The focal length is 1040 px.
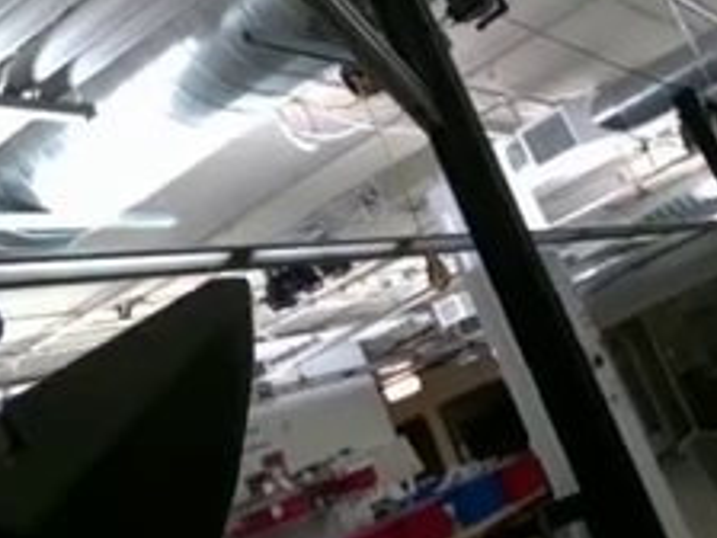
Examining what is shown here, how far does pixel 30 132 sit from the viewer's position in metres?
3.071

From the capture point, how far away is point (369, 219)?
212.25 inches

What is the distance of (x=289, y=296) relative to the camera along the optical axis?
5408 mm

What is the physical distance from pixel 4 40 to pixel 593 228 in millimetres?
3576

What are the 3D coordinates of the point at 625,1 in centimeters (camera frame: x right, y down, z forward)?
(118.1, -117.8, 443.5)

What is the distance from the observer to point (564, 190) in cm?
550.0

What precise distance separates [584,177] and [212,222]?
200.9 cm

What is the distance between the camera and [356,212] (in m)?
5.346

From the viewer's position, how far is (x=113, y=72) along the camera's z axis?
2914 mm

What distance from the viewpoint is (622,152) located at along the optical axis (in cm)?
542.0

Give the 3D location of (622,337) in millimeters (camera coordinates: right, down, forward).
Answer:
(1396, 355, 5496)

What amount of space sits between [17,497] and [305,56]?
305.5 cm

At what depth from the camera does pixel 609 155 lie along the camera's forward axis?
213.33 inches

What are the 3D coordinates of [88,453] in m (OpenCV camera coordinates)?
(-0.018, 0.012, 0.072)

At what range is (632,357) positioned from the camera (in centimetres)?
545.5
